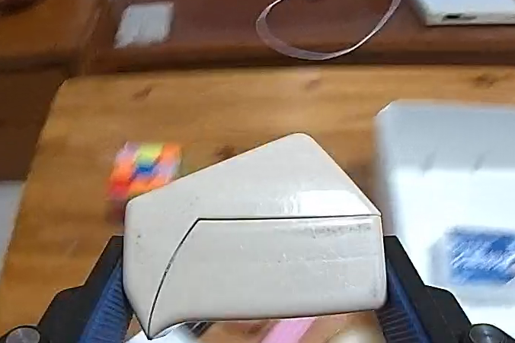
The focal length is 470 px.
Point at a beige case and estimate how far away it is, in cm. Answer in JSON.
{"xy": [257, 226], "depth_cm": 10.1}
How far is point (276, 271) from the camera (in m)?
0.10
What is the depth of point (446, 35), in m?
1.10
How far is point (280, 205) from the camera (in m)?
0.10
